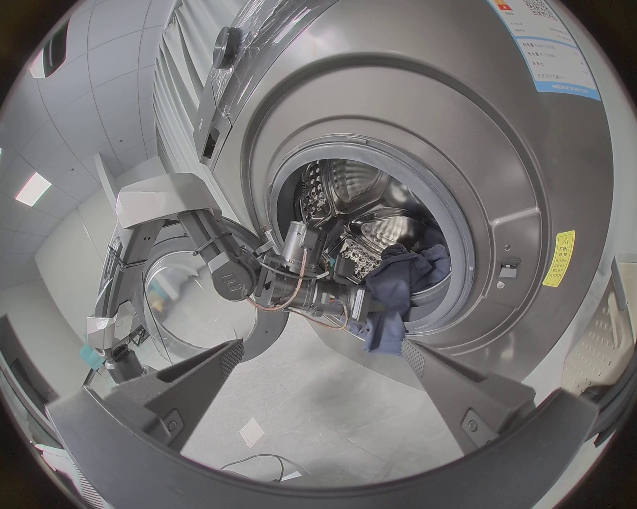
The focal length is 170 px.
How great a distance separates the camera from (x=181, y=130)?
1.04 m

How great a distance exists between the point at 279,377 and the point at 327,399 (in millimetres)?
243

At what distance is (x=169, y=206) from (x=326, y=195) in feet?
1.56

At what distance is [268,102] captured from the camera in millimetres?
153

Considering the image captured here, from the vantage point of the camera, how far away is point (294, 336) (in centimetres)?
78.6

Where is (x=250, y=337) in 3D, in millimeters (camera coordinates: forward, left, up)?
(425, 186, -232)

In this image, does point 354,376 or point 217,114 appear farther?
point 354,376

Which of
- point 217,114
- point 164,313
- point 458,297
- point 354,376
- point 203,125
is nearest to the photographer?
point 458,297

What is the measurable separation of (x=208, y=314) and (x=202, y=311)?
0.02 meters

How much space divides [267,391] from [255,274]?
2.131ft

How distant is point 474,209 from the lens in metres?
0.11

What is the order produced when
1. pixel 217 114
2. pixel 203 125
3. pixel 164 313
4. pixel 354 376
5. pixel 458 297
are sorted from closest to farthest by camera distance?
pixel 458 297
pixel 217 114
pixel 203 125
pixel 164 313
pixel 354 376

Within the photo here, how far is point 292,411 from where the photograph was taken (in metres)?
0.47

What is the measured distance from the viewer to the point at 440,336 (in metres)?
0.21

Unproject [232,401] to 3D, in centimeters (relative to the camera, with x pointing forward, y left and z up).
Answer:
(56.0, 38.3, -65.5)

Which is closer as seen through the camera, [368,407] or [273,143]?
[273,143]

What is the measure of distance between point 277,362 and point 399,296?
0.66 metres

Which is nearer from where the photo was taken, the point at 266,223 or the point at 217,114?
the point at 217,114

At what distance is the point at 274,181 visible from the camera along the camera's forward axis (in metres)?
0.24

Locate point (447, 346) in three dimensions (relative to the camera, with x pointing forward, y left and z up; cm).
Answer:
(20.9, -20.1, -14.4)

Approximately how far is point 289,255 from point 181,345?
46.3 centimetres

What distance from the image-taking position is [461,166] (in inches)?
3.82

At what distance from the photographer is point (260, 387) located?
1.936 feet
